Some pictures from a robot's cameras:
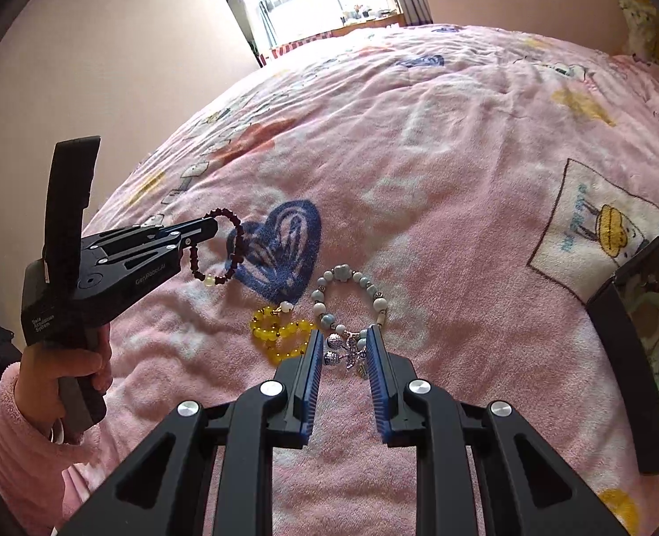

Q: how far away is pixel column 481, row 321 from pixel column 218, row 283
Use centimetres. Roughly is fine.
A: Around 24 centimeters, point to point.
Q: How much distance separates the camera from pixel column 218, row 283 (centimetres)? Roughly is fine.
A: 26 centimeters, roughly.
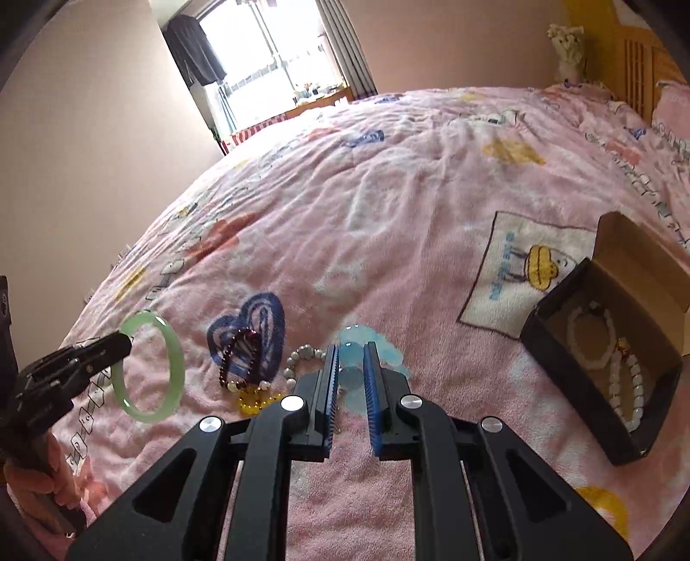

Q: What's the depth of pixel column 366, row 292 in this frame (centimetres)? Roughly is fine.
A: Its depth is about 26 centimeters.
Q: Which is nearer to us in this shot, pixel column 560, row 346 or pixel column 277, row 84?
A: Pixel column 560, row 346 is nearer.
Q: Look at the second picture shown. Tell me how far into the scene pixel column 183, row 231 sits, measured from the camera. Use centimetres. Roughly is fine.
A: 57 centimeters.
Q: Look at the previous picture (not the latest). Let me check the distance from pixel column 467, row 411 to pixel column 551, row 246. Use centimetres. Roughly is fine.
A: Approximately 17 centimeters.
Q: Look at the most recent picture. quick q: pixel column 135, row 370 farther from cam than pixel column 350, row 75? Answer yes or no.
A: No
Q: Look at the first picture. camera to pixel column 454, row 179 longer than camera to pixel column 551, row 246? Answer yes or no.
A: Yes
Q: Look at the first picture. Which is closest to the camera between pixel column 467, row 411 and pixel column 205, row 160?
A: Pixel column 467, row 411 is nearer the lens.
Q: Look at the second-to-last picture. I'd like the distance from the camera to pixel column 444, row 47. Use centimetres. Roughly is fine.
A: I'd say 51 centimeters.
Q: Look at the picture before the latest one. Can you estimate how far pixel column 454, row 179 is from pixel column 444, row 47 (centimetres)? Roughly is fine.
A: 62 centimeters or so.
